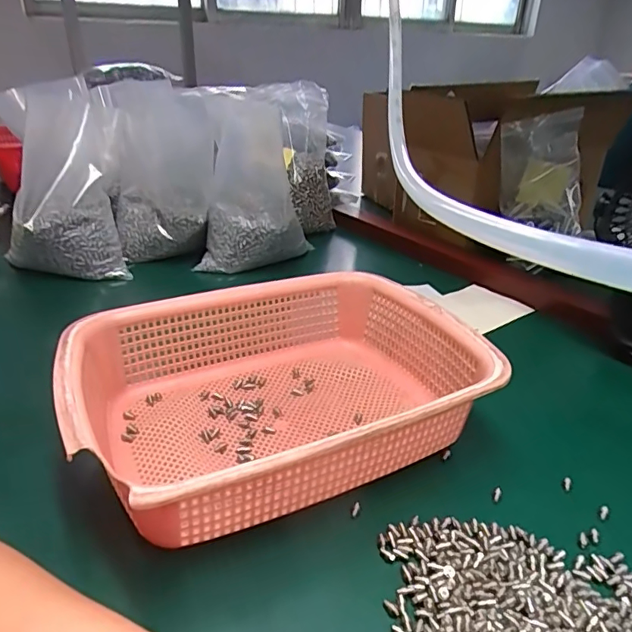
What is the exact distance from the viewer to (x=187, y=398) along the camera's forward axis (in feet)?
1.446

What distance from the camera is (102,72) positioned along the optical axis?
155.5cm

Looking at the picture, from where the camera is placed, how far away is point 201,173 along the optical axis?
814mm

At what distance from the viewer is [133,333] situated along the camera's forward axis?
43.1 cm

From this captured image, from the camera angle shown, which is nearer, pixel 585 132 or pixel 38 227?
pixel 38 227

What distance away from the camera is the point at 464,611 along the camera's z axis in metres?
0.276

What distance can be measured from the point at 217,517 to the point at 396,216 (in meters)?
0.624

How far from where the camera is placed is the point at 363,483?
346 mm

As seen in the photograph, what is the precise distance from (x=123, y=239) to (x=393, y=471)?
52.7 cm

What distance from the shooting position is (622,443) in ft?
1.534

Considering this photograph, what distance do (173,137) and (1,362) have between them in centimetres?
43.5

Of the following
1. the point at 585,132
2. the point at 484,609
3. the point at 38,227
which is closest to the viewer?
the point at 484,609

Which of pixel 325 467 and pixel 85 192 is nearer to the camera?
pixel 325 467

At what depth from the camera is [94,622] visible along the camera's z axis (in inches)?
8.61

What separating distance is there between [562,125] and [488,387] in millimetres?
494

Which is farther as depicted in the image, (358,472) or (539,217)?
(539,217)

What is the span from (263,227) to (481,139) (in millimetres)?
320

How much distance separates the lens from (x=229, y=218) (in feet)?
2.226

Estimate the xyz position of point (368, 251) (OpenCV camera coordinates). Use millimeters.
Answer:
(87, -107, 851)

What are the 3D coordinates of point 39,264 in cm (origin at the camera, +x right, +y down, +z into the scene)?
(-35.8, -6.7, 66.6)

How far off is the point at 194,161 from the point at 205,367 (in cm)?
44.1

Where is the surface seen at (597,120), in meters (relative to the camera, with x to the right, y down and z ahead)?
(0.390, -0.271, 0.713)

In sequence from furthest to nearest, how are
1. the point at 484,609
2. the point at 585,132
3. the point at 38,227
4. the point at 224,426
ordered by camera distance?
the point at 585,132
the point at 38,227
the point at 224,426
the point at 484,609
